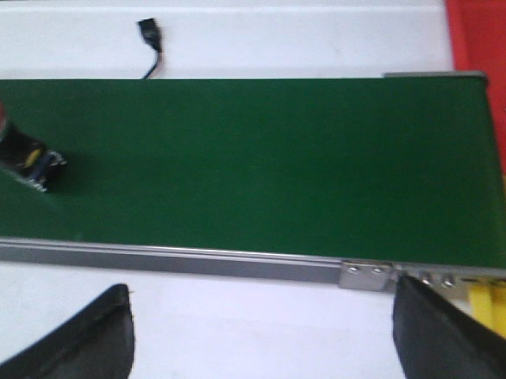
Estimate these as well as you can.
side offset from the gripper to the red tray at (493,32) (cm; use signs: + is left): -22.9
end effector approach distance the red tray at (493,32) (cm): 36.5
